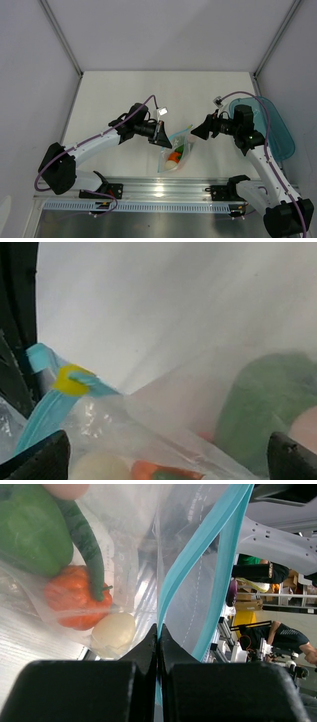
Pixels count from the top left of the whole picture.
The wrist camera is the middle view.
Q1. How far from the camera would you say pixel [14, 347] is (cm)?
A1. 24.1 cm.

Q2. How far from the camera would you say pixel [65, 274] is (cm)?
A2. 58.1 cm.

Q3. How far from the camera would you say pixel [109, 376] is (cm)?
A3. 47.6 cm.

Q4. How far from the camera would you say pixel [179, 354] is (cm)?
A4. 42.7 cm.

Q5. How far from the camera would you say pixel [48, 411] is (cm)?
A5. 20.4 cm.

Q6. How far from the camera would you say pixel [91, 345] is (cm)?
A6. 50.9 cm.

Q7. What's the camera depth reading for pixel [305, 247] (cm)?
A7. 37.6 cm.

